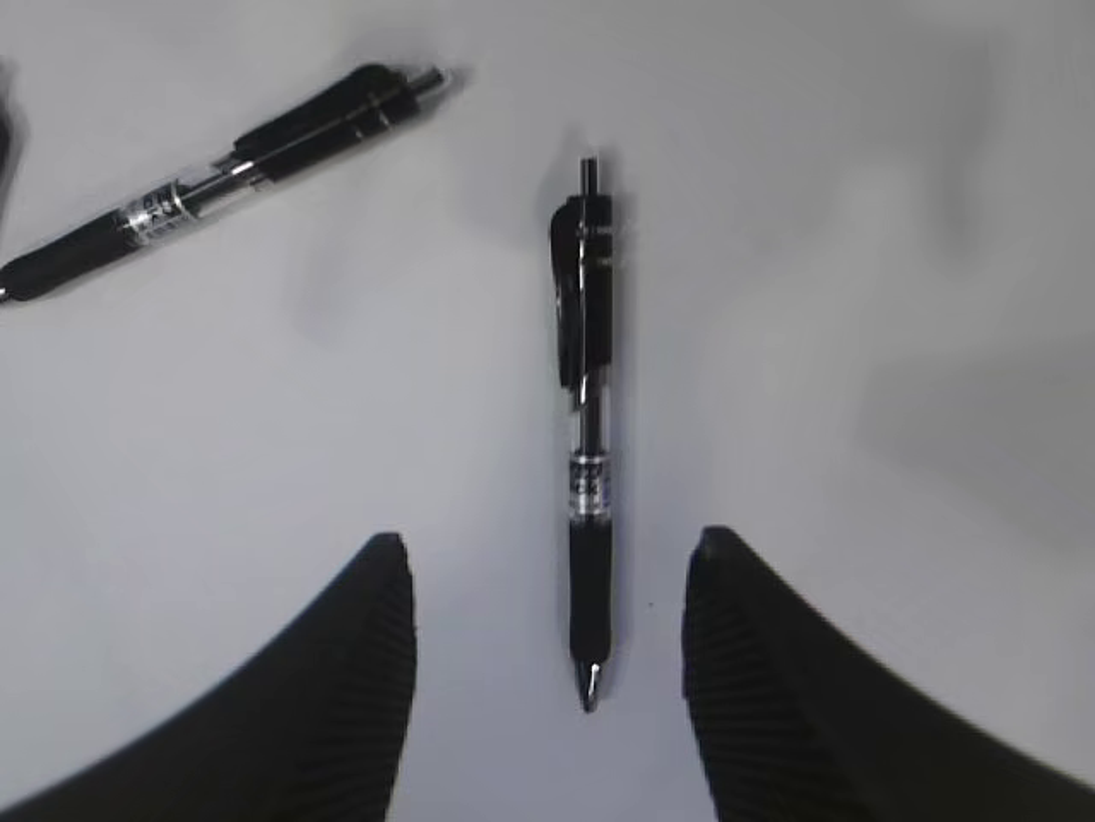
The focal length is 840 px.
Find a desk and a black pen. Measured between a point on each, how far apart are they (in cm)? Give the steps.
Desk: at (888, 225), depth ≈ 20.8 cm
Black pen: at (589, 428), depth ≈ 21.7 cm
Gap across the image ≈ 8.9 cm
Depth gap = 21.7 − 20.8 = 0.9 cm
Total distance = √(gap across the image² + depth gap²) = √(8.9² + 0.9²) = 8.9 cm
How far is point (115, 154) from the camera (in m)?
0.229
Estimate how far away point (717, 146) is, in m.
0.210
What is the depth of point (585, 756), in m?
0.243
